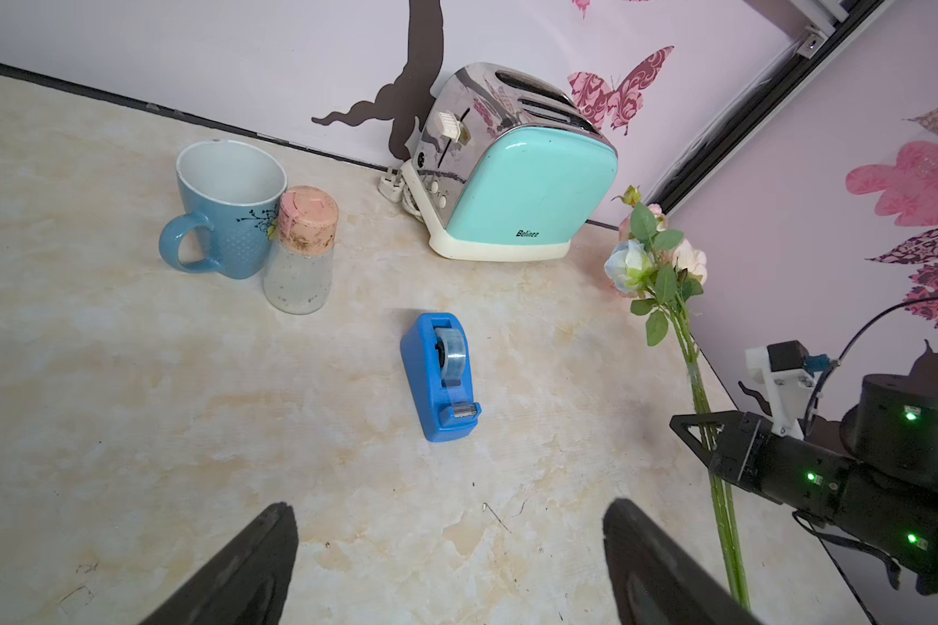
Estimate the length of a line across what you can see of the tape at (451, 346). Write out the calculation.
True span ≈ 5.5 cm
Edge pixels: (448, 328), (457, 385)
Span in pixels = √((457 - 448)² + (385 - 328)²) = 58 px
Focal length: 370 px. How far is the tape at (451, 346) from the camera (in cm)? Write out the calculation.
Distance = focal length · true span / span in pixels = 370 · 5.5 / 58 = 35.1 cm
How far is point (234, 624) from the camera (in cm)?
7.7
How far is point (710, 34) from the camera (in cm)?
59.2
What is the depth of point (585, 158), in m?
0.468
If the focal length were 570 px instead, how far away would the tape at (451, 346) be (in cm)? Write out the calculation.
Distance = focal length · true span / span in pixels = 570 · 5.5 / 58 = 54.1 cm
